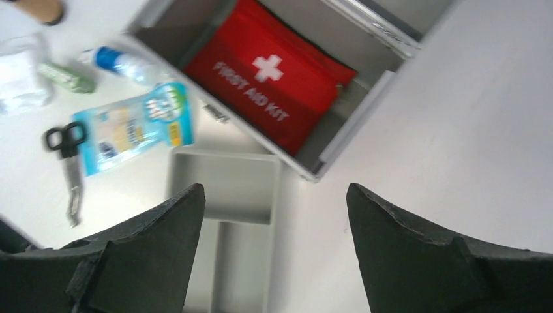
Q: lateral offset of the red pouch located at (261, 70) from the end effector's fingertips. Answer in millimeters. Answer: left by 18 mm
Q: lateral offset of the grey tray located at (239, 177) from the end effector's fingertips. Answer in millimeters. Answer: left by 52 mm
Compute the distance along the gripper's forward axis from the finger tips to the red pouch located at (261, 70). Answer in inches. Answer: 8.9 in
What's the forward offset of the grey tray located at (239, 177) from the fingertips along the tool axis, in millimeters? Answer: 139 mm
